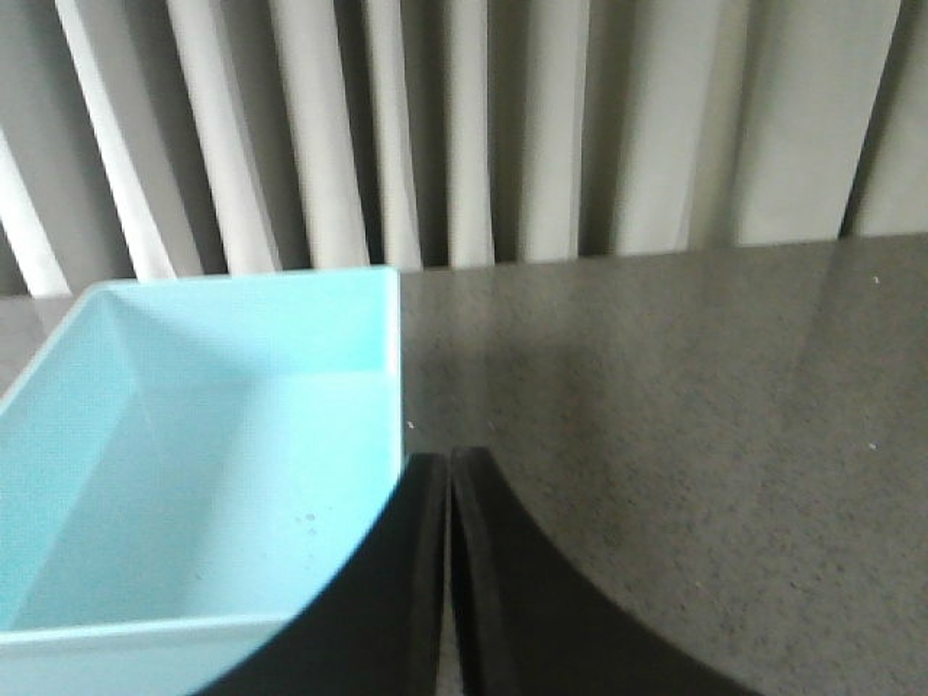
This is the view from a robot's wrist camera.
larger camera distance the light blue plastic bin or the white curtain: The white curtain.
